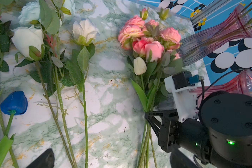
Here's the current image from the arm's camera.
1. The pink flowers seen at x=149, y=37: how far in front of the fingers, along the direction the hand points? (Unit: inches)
12.3 in from the fingertips.
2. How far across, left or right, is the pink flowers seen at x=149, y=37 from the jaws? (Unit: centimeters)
That's 11.6 cm to the right.
